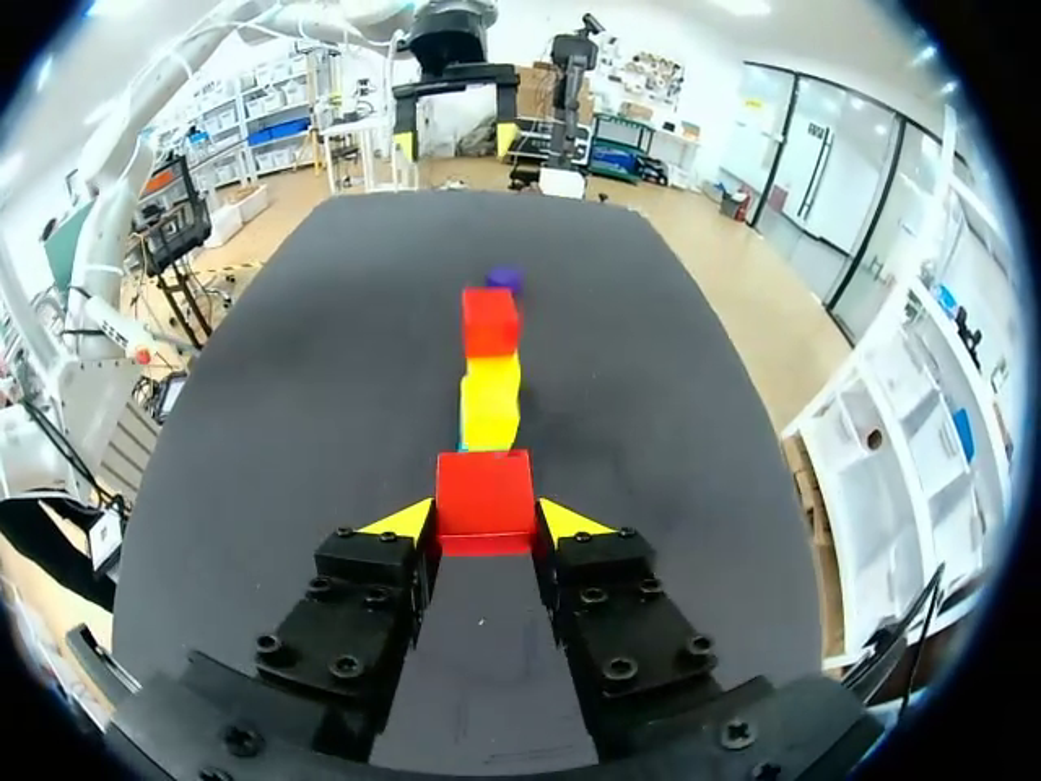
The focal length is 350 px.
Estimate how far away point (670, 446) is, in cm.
27.8
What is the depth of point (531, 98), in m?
2.649
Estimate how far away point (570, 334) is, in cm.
36.1
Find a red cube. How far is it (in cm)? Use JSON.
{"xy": [490, 309], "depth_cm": 19.4}
